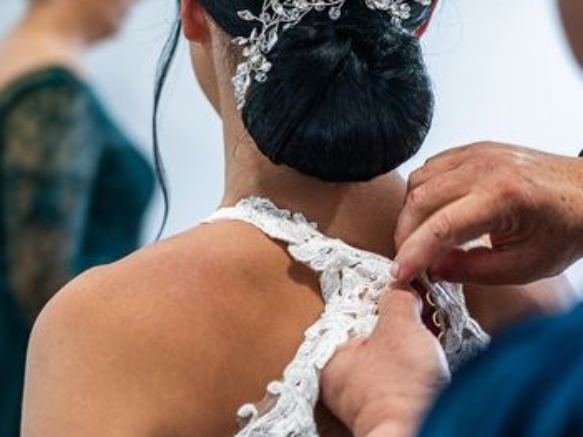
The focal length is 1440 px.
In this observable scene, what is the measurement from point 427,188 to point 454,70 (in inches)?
76.0

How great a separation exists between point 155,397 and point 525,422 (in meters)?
0.52

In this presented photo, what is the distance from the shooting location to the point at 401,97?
1.01 meters

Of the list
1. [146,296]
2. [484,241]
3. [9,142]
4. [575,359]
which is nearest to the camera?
[575,359]

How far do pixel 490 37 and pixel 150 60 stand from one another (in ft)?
3.14

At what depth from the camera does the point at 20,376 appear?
2.80 meters

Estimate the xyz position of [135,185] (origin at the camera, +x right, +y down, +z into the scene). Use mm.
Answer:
(-331, -70, 3069)

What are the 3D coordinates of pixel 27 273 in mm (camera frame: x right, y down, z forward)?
(-513, 107, 2811)

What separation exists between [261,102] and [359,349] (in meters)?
0.20

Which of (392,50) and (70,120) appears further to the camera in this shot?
(70,120)

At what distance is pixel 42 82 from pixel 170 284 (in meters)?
2.05

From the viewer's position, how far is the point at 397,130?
1002 mm

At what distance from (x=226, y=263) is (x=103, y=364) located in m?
0.11

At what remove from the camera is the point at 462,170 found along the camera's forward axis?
1017 mm

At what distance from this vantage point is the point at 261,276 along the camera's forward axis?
1001mm

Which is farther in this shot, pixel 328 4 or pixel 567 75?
pixel 567 75

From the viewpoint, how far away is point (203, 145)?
135 inches

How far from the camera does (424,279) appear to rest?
1.01m

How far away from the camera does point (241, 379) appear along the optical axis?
98cm

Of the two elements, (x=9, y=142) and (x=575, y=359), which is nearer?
(x=575, y=359)

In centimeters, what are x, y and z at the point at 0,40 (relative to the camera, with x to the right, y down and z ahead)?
(-66, -40, 328)

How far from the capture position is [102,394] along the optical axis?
36.9 inches

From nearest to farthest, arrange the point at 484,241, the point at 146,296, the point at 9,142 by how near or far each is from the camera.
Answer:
the point at 146,296, the point at 484,241, the point at 9,142
